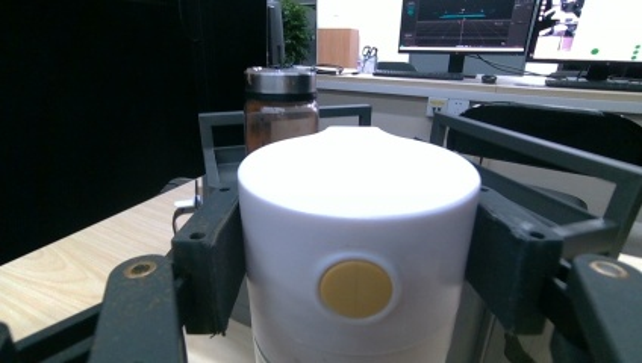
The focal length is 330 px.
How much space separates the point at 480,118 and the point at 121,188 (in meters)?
1.447

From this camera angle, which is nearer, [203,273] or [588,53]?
[203,273]

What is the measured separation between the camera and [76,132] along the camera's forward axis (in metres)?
1.245

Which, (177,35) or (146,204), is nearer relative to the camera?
(146,204)

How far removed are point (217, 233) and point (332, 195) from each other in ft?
0.091

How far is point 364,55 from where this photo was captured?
6.156 feet

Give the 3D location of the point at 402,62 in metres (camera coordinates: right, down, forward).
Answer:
(0.461, -0.671, 1.857)

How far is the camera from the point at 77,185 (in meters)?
1.287

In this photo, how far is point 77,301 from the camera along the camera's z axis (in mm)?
351

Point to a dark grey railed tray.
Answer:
(530, 152)

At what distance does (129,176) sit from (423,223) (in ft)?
5.477

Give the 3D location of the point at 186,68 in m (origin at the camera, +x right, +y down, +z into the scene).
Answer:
(-0.646, -0.547, 1.591)

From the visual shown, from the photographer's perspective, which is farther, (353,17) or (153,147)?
(353,17)

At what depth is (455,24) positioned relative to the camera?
165.4 centimetres

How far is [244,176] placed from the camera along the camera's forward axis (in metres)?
0.079

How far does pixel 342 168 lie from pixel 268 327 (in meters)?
0.044

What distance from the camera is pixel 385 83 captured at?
1.550 meters

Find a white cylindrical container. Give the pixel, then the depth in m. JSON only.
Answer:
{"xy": [359, 250], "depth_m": 0.065}

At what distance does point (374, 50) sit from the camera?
186.0cm

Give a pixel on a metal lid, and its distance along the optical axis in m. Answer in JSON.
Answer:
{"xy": [280, 80], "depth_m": 0.250}
